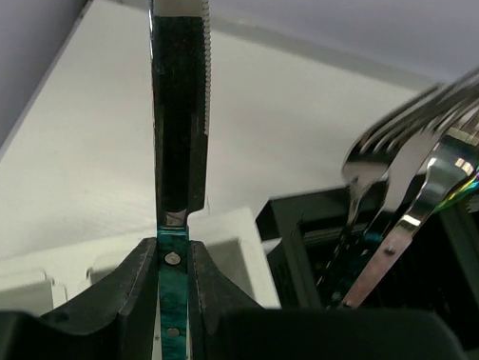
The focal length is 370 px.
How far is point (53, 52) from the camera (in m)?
0.42
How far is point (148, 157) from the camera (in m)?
0.34
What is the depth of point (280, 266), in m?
0.19
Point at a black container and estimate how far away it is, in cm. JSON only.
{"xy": [443, 276], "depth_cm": 19.3}
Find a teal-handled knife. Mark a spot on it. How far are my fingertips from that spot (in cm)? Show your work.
Where the fingertips would meet: at (173, 248), depth ≈ 14.9 cm
Teal-handled knife: at (179, 28), depth ≈ 9.8 cm
Ahead = object depth − fingertip depth = 9.8 − 14.9 = -5.1 cm
Right of the fingertips ≈ 0.3 cm
Down from the fingertips ≈ -6.4 cm
Distance = √(ahead² + right² + down²) = √((-5.1)² + 0.3² + (-6.4)²) = 8.2 cm
